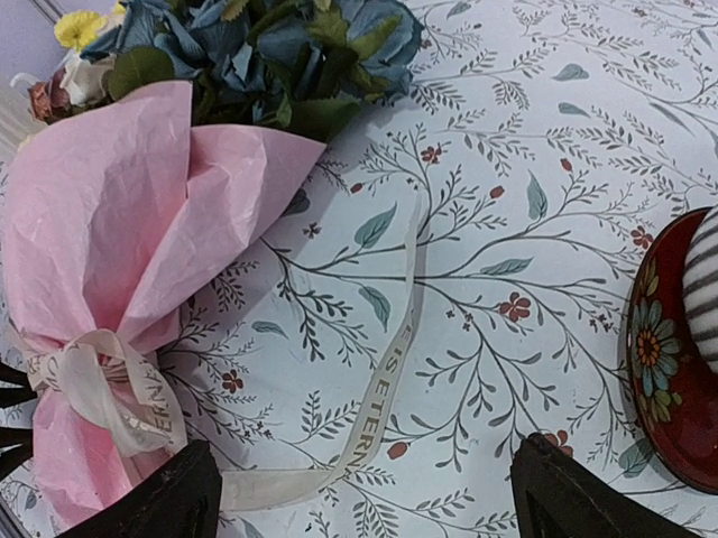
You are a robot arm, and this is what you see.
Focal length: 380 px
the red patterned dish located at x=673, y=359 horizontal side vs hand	right
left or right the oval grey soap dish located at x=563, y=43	oval grey soap dish not visible
